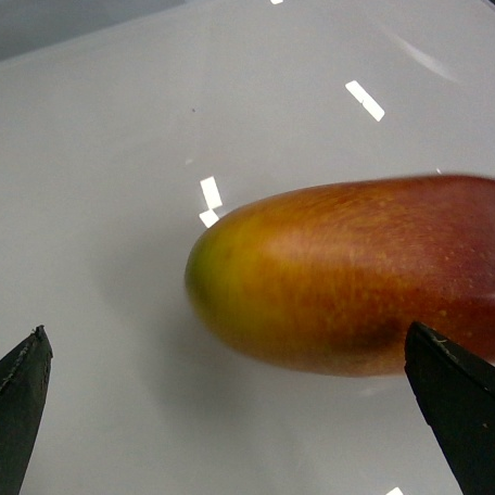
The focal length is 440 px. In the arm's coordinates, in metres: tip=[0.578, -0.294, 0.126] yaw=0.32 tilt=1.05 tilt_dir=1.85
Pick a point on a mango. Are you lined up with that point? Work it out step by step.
Mango: pixel (313, 278)
Where the gripper would land if it went straight down: (199, 401)
Gap right in the picture ≈ 0.023 m
Gap up in the picture ≈ 0.016 m
Picture right, in the arm's axes = (cos(yaw), sin(yaw)) = (cos(0.32), sin(0.32)) = (0.949, 0.315)
Picture up, in the arm's axes = (-sin(yaw), cos(yaw)) = (-0.315, 0.949)
Move = gap right * picture right + gap up * picture up = 0.023 * (0.949, 0.315) + 0.016 * (-0.315, 0.949) = (0.017, 0.022) m
Target = tip + move = (0.578, -0.294) + (0.017, 0.022) = (0.595, -0.272) m
Distance to move = sqrt(0.017^2 + 0.022^2) = 0.028 m
Lined up (within 0.02 m)? 0.028 >= 0.02, so no
